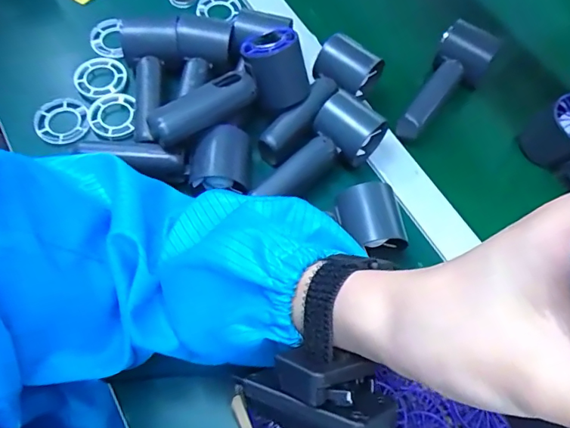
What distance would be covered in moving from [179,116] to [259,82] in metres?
0.078

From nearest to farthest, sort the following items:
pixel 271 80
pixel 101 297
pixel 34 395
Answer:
1. pixel 101 297
2. pixel 34 395
3. pixel 271 80

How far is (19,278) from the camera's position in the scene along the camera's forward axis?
0.761ft

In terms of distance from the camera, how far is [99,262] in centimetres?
27.8

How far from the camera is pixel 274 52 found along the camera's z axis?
0.402 metres

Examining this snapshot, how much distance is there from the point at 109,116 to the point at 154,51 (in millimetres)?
80

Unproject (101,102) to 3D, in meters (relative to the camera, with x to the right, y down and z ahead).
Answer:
(-0.181, -0.110, 0.462)

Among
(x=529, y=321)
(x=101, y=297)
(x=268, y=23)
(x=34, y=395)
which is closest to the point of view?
(x=529, y=321)

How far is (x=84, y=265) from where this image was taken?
0.880 ft

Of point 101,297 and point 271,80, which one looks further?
point 271,80

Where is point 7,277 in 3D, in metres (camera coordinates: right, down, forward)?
(-0.135, 0.031, 0.228)

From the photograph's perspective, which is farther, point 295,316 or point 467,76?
point 467,76

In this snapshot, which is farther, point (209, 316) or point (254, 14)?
point (254, 14)

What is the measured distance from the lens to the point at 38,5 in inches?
20.90

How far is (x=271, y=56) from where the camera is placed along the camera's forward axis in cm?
40.1

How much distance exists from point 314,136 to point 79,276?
247 mm

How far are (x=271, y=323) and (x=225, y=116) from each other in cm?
22.8

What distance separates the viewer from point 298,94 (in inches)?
17.07

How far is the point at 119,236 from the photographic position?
0.278m

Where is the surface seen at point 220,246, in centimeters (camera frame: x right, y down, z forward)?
(-3.3, 1.7, 24.0)

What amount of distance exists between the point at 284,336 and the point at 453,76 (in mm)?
361

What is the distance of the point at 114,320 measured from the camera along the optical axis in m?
0.284

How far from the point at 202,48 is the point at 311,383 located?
1.209 feet
